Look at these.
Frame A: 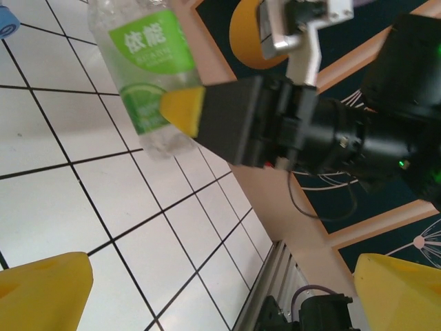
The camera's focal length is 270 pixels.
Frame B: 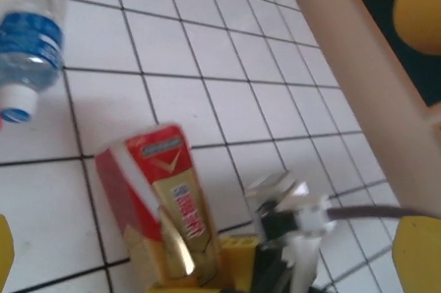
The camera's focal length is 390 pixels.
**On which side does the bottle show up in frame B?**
left

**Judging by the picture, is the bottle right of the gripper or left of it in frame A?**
left

